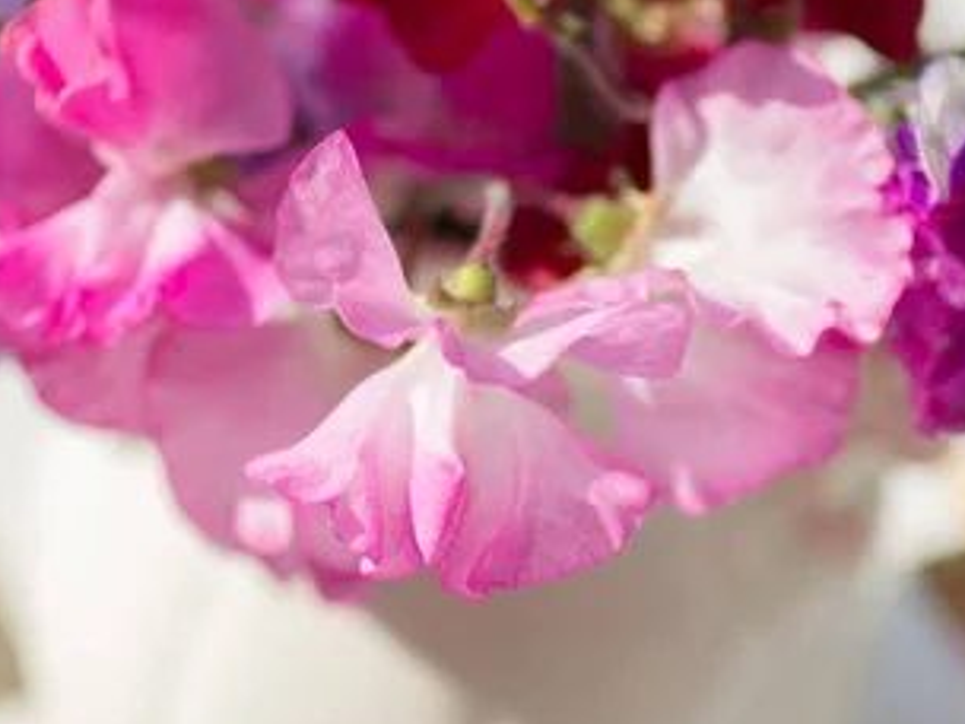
Input: Compute the real length of the pink flower at <763, 274>. A rough figure will do.
Output: 2 inches
Input: depth from camera for the pink flower at <763, 274>
A rough figure will do.
Output: 15 inches
